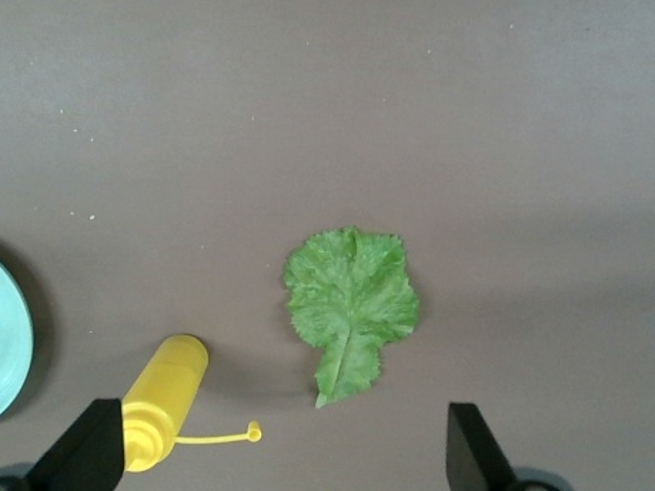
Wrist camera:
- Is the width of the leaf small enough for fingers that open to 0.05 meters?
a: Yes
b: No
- b
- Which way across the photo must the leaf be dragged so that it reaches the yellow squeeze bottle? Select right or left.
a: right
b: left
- b
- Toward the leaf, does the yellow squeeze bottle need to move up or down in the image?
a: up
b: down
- a
